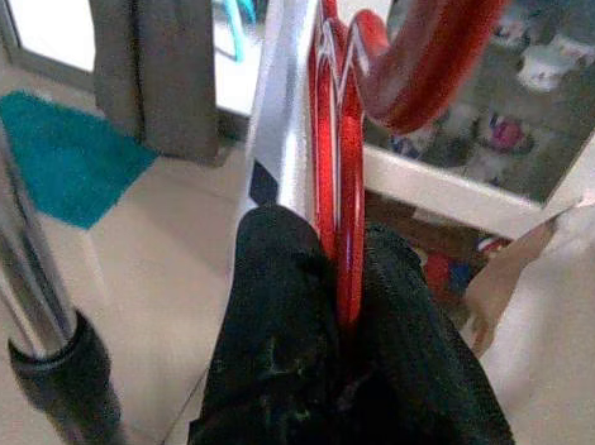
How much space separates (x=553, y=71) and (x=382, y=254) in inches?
23.40

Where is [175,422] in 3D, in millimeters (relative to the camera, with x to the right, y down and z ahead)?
(-200, 326, 843)

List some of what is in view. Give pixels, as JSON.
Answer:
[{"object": "red wire hanger", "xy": [338, 148]}]

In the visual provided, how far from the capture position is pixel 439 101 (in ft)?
0.19

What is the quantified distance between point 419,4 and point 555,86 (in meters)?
0.61

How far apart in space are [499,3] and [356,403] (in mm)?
47

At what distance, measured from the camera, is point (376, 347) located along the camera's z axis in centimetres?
6.3

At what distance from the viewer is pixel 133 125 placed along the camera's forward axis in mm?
1041

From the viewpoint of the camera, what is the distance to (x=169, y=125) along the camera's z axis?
39.73 inches

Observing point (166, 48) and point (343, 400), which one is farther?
point (166, 48)

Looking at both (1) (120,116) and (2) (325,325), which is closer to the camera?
(2) (325,325)

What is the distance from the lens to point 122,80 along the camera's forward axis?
95.9 centimetres

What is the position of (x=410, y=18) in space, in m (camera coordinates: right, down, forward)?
(0.013, -0.023, 0.055)

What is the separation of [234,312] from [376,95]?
32mm

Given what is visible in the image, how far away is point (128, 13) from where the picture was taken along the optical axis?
33.61 inches

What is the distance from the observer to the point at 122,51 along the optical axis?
2.989ft

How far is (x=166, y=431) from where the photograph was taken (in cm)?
83.3
